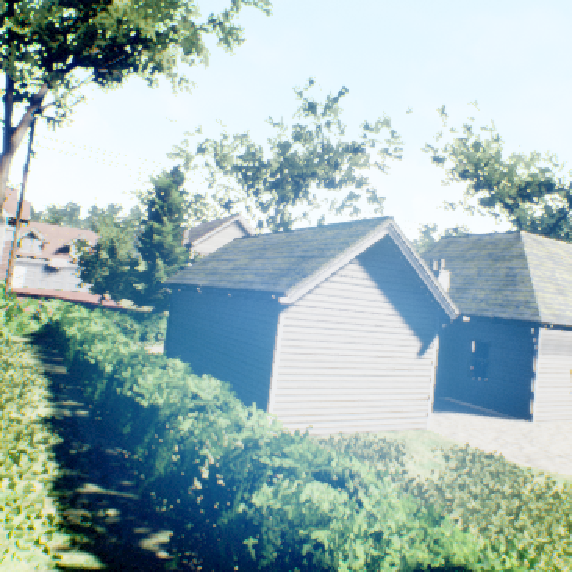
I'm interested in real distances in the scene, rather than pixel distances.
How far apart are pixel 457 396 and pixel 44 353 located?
1698cm

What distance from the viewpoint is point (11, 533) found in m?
6.47

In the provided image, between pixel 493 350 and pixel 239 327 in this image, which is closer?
pixel 239 327

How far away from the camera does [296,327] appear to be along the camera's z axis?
12.4m

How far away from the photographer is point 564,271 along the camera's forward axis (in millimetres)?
21531

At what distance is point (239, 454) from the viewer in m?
5.57

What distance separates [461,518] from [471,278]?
15362mm

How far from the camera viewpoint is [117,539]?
6.77 metres

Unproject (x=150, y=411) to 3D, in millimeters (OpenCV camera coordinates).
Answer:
(-2004, 1909, 8113)

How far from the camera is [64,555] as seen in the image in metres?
6.26

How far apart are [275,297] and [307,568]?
801 centimetres

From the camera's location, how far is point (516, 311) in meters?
17.6

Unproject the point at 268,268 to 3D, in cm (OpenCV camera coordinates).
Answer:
(-42, -55, 1462)

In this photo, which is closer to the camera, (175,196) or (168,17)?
(168,17)

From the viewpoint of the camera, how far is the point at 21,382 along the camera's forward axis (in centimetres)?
1484

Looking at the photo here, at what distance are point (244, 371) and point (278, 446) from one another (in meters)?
8.12

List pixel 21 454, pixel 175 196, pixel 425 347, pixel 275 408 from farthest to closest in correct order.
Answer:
pixel 175 196 > pixel 425 347 > pixel 275 408 > pixel 21 454

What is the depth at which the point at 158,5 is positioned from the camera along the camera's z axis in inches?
803

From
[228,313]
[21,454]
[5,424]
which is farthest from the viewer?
[228,313]

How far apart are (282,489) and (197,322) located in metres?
13.5

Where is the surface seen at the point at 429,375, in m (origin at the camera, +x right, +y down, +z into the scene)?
(4.26, 2.62, 14.39)

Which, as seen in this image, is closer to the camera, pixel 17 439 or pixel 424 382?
pixel 17 439

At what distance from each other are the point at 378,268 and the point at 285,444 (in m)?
8.23
